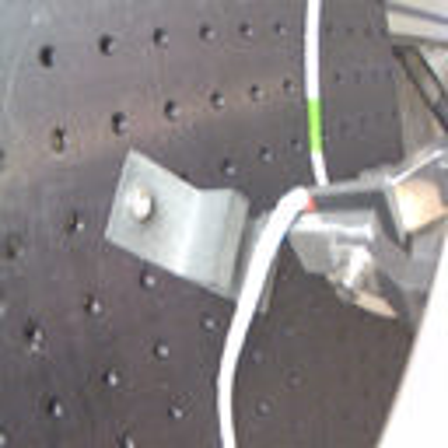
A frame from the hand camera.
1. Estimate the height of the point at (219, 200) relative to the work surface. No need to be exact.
Around 2cm.
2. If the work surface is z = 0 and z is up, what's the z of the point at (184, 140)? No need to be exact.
Around 0cm.
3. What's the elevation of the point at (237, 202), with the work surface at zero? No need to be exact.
Around 3cm.
